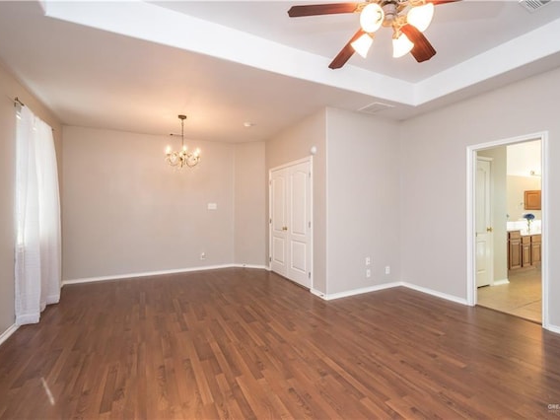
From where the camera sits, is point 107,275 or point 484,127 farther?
point 107,275

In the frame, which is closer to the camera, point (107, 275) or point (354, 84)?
point (354, 84)

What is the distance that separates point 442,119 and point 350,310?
3155 millimetres

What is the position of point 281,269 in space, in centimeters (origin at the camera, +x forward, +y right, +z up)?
(560, 4, -119)

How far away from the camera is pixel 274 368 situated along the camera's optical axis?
241 centimetres

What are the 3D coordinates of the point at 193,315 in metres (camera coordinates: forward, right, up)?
(3.61, -1.09, -1.35)

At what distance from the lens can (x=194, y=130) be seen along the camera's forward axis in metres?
5.53

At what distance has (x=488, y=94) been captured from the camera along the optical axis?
3.60m

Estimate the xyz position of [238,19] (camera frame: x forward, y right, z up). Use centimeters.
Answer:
(277, -41, 187)

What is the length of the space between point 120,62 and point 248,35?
136 cm

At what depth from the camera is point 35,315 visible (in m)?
3.41

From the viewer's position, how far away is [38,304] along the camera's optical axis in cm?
346

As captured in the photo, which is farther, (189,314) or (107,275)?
(107,275)

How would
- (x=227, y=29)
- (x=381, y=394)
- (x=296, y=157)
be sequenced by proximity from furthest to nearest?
(x=296, y=157), (x=227, y=29), (x=381, y=394)

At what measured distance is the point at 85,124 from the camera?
519 centimetres

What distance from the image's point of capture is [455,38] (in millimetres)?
3034

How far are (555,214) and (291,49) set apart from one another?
345 cm

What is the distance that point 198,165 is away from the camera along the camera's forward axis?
6234mm

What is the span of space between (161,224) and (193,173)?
1.27m

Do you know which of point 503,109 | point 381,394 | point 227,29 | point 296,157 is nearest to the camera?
point 381,394

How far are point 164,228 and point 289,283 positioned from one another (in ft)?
9.39

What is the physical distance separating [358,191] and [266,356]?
285 centimetres

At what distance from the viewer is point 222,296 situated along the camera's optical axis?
4.40 meters
